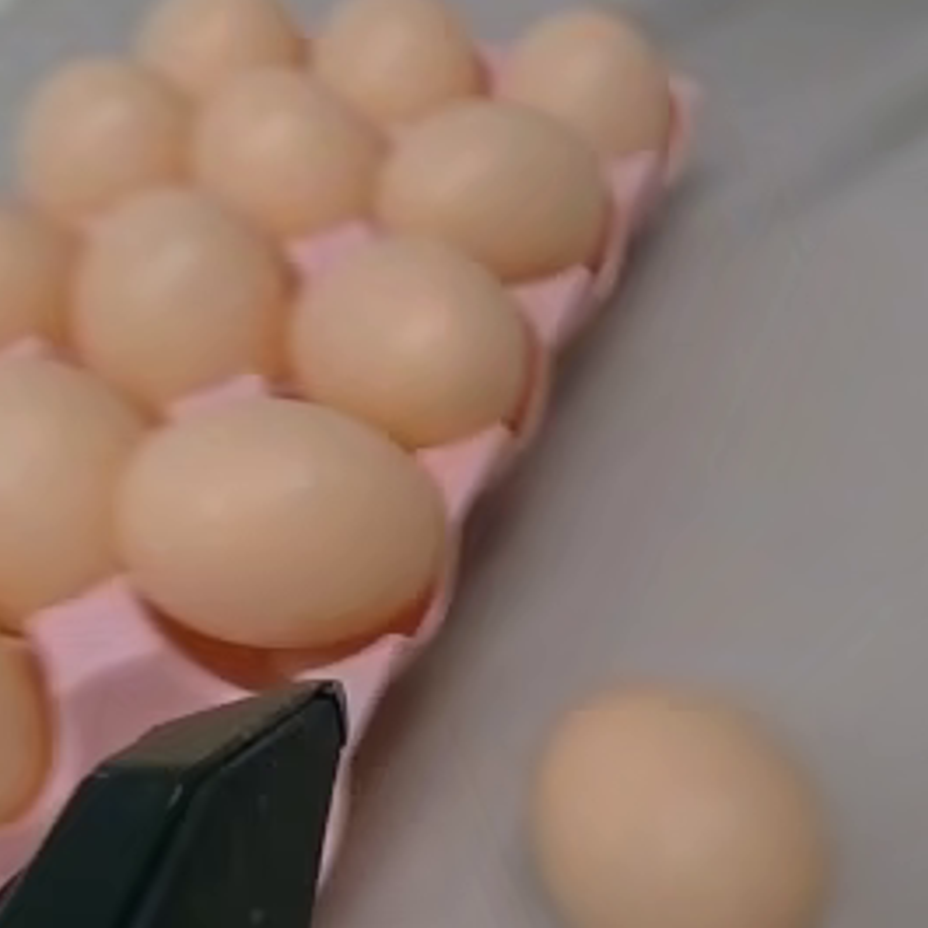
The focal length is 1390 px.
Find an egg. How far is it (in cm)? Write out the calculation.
Position in the image: (677, 835)
Edges: (527, 838), (828, 838)
Span in the image = 828 - 527 = 301 px
Actual span ~ 4.2 cm
Depth = focal length * actual span / span in the image = 1390 * 4.2 / 301 = 19.4 cm
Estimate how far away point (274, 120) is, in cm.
26.7
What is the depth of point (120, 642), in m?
0.21
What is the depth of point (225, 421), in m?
0.21
